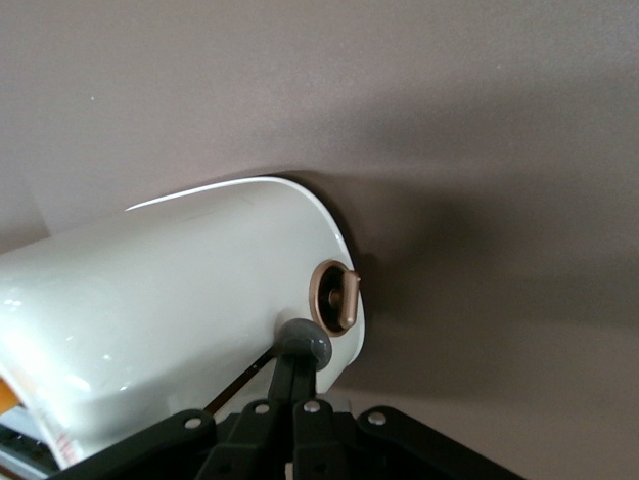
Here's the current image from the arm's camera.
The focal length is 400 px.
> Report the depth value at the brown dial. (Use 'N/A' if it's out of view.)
203 mm.
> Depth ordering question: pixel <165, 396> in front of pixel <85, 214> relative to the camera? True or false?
True.
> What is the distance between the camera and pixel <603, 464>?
204 mm.
